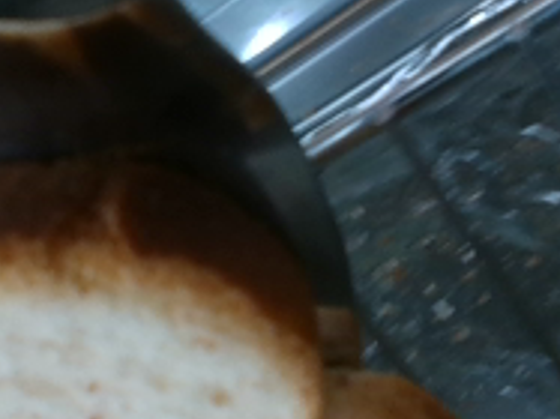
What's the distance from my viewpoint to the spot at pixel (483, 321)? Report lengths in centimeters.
19.1 centimeters
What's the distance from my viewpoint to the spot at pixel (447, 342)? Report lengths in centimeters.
19.4 centimeters
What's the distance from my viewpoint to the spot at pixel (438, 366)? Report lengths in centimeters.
19.7 centimeters
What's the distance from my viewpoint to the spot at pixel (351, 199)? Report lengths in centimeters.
17.9 centimeters
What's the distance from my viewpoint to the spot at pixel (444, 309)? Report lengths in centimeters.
19.1 centimeters
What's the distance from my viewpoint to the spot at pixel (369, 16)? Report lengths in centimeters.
15.9 centimeters
